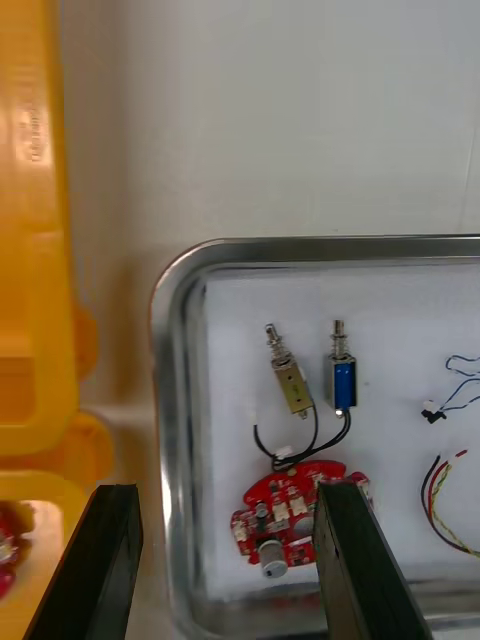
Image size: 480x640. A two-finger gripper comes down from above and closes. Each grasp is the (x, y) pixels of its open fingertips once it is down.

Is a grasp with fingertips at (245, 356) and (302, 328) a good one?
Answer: No

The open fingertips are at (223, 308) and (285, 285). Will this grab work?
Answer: No

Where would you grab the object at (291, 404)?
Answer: [[256, 380], [313, 354]]

